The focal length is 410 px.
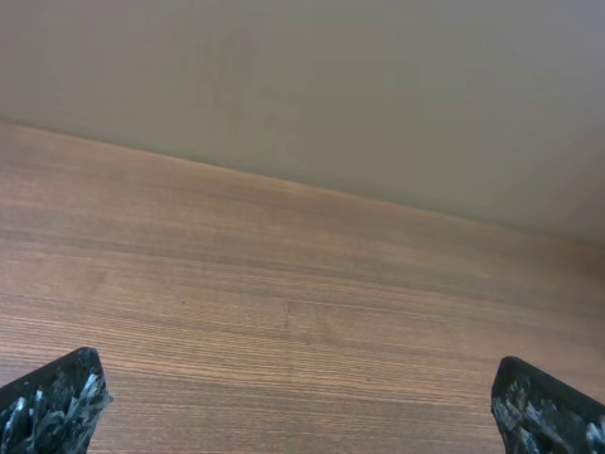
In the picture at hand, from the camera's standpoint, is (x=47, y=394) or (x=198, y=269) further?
(x=198, y=269)

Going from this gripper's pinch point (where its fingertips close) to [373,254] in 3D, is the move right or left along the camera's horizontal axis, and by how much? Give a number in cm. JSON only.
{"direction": "right", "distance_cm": 8.9}

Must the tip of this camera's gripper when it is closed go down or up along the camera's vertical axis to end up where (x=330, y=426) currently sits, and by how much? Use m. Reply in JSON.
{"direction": "down", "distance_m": 0.107}

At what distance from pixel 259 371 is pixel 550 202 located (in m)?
0.638

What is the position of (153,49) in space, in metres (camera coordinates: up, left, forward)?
(0.231, 0.195, 0.532)

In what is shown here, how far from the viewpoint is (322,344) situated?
0.353 metres

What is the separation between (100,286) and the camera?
1.120ft

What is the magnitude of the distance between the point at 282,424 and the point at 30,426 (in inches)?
9.19

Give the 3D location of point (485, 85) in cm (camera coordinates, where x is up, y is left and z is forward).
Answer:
(20.8, -26.8, 59.4)

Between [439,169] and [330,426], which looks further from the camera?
[439,169]

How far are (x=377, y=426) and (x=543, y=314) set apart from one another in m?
0.315

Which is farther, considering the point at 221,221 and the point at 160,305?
the point at 221,221

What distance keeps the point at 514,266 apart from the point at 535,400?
1.880ft

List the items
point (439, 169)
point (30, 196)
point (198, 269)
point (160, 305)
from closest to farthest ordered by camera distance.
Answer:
point (160, 305), point (198, 269), point (30, 196), point (439, 169)

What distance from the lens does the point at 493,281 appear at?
53.3 centimetres

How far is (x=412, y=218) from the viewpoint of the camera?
63.6 centimetres

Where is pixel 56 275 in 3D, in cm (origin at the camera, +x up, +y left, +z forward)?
(-4.0, 20.5, 33.9)

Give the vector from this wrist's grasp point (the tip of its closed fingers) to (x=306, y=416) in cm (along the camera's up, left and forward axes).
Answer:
(-10.0, -0.3, 19.3)

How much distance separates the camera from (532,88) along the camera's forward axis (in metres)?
0.603

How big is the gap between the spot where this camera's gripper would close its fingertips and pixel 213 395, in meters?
0.215

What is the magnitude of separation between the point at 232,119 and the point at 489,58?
37.5cm

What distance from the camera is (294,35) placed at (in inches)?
21.16

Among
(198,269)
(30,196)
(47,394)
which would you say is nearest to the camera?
(47,394)

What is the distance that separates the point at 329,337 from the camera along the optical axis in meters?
0.364

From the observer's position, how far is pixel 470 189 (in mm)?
686

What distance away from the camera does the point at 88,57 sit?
20.81 inches

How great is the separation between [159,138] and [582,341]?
23.89 inches
